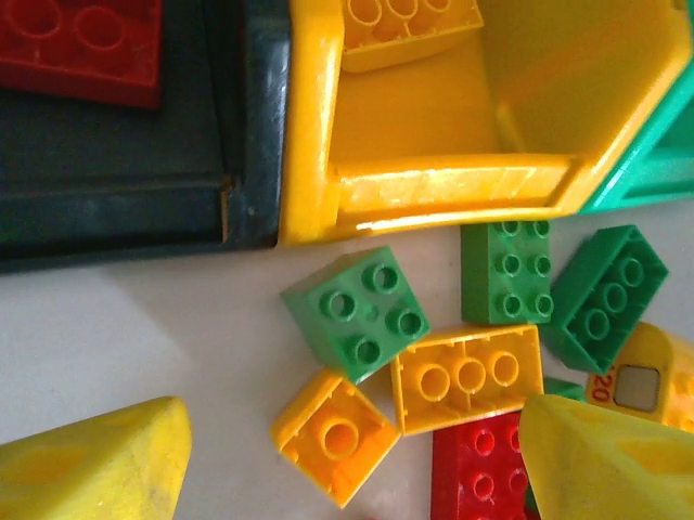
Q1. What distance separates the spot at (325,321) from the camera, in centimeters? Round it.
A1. 13 centimeters

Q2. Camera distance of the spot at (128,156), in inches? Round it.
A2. 6 inches

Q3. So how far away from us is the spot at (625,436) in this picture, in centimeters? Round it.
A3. 7 centimeters

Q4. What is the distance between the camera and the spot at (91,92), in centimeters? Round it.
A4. 13 centimeters

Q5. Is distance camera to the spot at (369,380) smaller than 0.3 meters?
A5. yes

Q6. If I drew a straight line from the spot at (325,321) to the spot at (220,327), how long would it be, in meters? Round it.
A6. 0.05 meters

